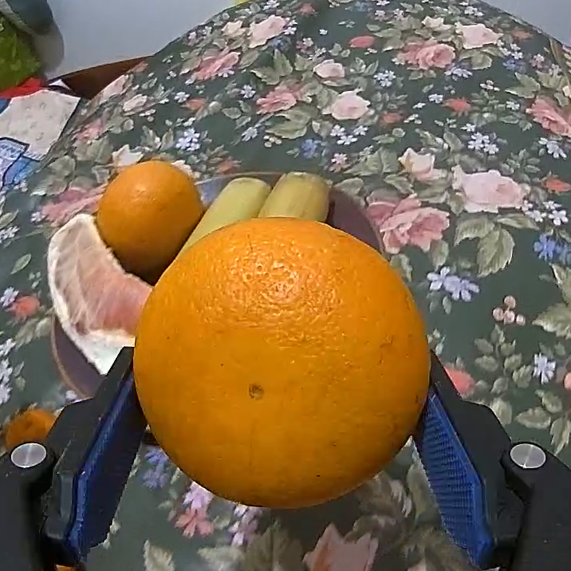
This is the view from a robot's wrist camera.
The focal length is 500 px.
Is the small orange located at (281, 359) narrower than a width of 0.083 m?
yes

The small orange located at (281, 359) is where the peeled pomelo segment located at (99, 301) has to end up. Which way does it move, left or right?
right

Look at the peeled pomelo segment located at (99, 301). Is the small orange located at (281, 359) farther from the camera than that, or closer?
closer

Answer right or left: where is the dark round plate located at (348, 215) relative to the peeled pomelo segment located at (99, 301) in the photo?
right

